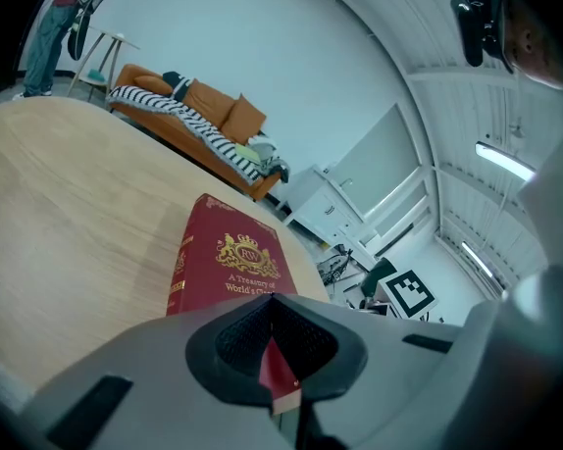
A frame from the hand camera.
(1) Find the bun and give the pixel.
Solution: no bun visible
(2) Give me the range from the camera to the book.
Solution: 19 centimetres
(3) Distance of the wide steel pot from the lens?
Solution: not visible
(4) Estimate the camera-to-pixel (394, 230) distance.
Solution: 344 centimetres
